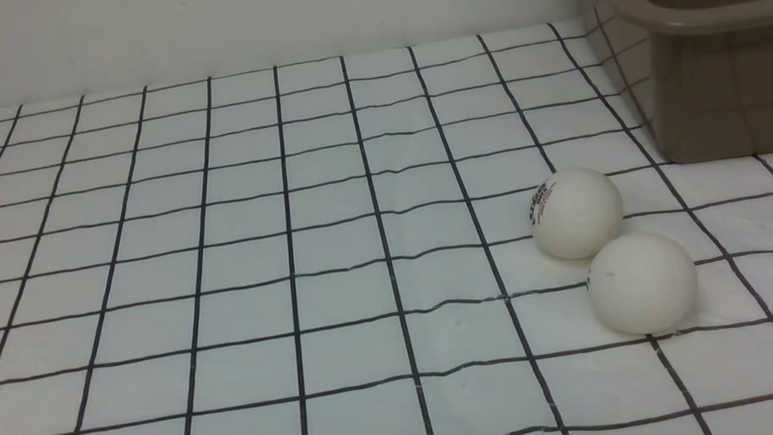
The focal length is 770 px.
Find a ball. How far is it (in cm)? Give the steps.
Location: (643, 275)
Opposite edges: (642, 234), (642, 333)
Apparent span = 333 - 234 = 99 px
Actual span ≈ 4.1 cm
Depth = focal length * actual span / apparent span = 770 * 4.1 / 99 = 31.9 cm
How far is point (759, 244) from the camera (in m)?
0.36
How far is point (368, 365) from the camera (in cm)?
33.7
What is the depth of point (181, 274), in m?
0.40
